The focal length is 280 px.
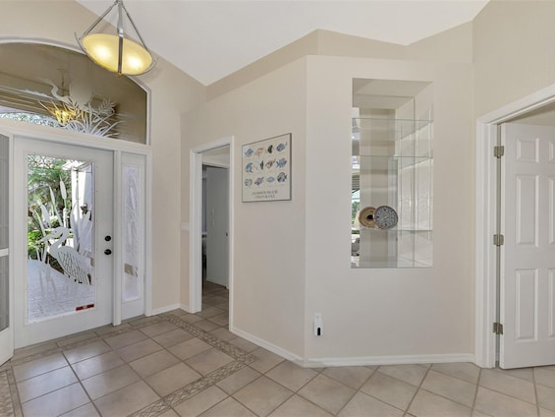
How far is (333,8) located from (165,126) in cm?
239

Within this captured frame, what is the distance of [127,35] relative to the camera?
314 centimetres

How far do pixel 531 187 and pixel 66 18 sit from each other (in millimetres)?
4722

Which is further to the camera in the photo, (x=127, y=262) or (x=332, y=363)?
(x=127, y=262)

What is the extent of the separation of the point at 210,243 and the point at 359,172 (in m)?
3.24

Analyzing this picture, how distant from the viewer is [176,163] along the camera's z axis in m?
3.71

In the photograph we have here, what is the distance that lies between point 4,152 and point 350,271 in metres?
3.23

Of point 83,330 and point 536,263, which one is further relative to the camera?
point 83,330

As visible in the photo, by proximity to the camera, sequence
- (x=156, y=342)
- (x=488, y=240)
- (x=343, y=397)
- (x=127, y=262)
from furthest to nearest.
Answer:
(x=127, y=262)
(x=156, y=342)
(x=488, y=240)
(x=343, y=397)

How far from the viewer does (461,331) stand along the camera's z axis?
7.98ft

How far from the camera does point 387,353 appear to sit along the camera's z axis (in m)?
2.39

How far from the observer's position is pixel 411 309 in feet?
7.89

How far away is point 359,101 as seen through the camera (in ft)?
8.24

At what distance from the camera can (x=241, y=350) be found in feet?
8.64

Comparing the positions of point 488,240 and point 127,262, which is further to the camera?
point 127,262

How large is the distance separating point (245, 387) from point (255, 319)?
744 mm

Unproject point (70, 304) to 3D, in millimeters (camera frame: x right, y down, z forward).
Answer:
(-2220, 1027, 2948)

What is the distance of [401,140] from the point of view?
2.62 metres

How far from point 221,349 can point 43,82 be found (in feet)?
10.5

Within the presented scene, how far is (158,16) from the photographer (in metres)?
2.94

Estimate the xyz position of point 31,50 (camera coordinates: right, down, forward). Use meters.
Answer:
(-2.40, -1.54, 2.69)

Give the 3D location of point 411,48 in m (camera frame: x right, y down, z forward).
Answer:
(1.38, -1.65, 2.85)

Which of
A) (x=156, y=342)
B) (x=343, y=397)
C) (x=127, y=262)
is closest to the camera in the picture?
(x=343, y=397)
